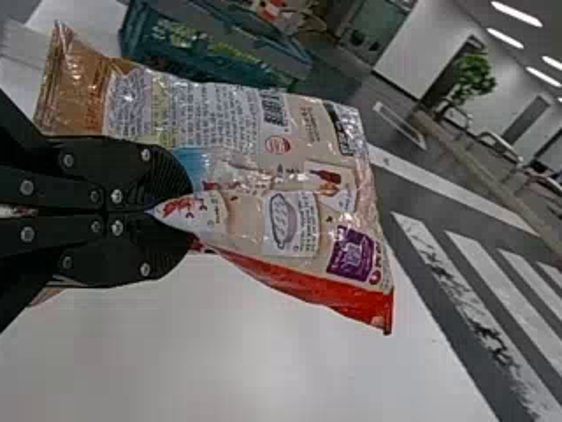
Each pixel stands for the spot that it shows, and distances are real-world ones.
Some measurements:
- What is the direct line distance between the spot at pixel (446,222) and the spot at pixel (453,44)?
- Roughly 791.5 centimetres in a straight line.
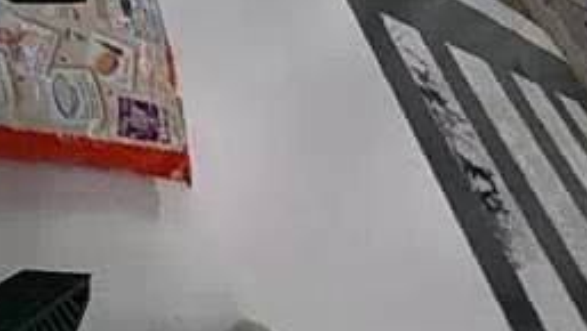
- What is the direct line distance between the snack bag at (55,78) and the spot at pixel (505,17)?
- Roughly 576.4 centimetres in a straight line.
